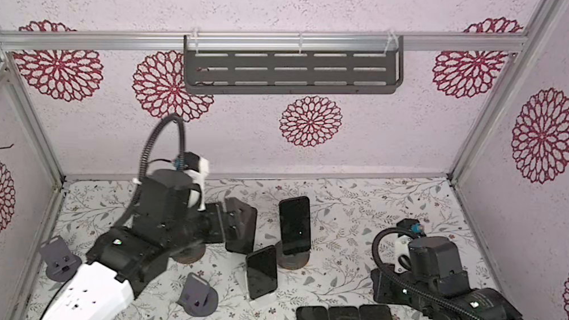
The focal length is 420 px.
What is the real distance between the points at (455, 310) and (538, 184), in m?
0.608
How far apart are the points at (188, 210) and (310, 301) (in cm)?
46.8
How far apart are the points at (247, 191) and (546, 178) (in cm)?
71.5
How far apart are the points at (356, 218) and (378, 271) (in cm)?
45.8
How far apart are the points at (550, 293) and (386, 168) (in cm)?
53.0
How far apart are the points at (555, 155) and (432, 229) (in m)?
0.318
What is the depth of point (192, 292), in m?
0.919
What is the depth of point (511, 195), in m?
1.063
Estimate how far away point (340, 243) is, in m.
1.089
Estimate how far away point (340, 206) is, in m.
1.178
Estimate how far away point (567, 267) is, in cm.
87.6
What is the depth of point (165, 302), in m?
0.990
